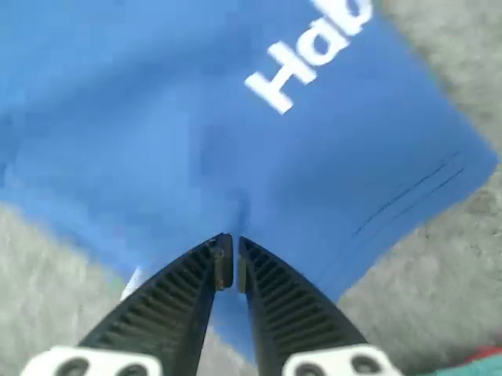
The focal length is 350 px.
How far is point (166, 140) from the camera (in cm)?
14.4
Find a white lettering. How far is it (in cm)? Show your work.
Position in the image: (314, 56)
Edge pixels: (306, 31), (333, 57)
Size in pixels = √((333 - 306)² + (57 - 31)²) = 37 px
Real size ≈ 1.4 cm
Depth = focal length · real size / size in pixels = 350 · 1.4 / 37 = 13.2 cm
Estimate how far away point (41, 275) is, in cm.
18.0
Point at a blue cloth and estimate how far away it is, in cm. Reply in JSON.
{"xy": [195, 117], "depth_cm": 14.2}
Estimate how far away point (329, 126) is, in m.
0.145
